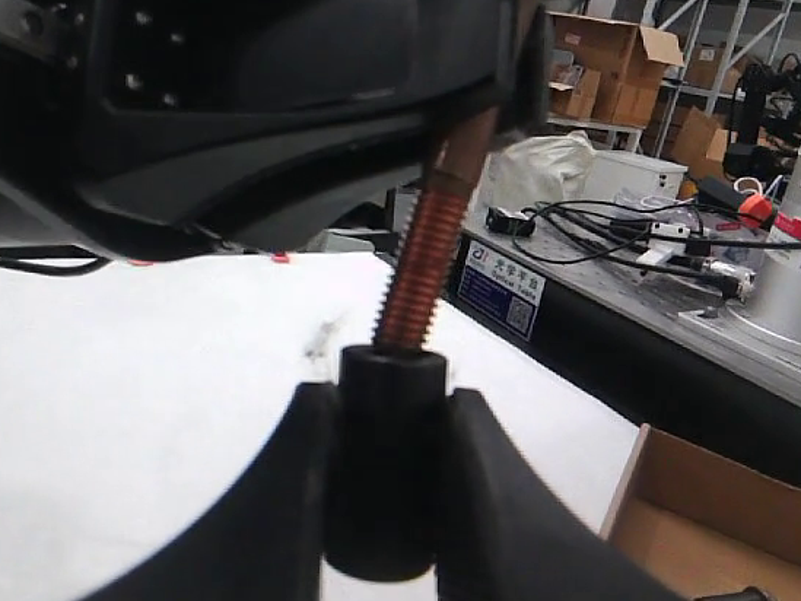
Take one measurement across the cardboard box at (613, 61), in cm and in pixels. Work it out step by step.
True span ≈ 44.8 cm
Edges: (605, 121), (619, 23)
Apparent span = sqrt((619 - 605)^2 + (121 - 23)^2) = 99 px
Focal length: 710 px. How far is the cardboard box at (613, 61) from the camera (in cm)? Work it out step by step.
Depth = focal length * true span / apparent span = 710 * 44.8 / 99 = 321.3 cm
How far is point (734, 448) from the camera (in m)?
0.552
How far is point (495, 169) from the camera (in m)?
3.295
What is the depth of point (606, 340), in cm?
64.9
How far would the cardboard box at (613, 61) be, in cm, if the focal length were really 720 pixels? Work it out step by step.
Depth = focal length * true span / apparent span = 720 * 44.8 / 99 = 325.8 cm
